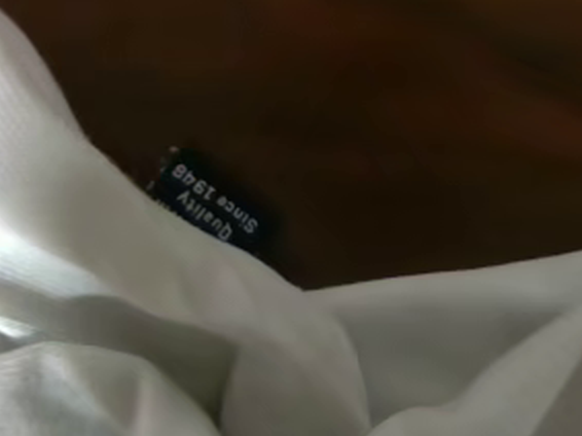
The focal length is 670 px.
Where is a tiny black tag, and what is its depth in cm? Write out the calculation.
Location: (196, 194)
Endpoints: (163, 166), (269, 237)
Apparent span = √((269 - 163)² + (237 - 166)²) = 128 px
Real span ≈ 1.6 cm
Distance = focal length × real span / apparent span = 670 × 1.6 / 128 = 8.4 cm
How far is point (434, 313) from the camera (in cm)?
8.7
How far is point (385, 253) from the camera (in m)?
0.089
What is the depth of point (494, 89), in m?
0.082
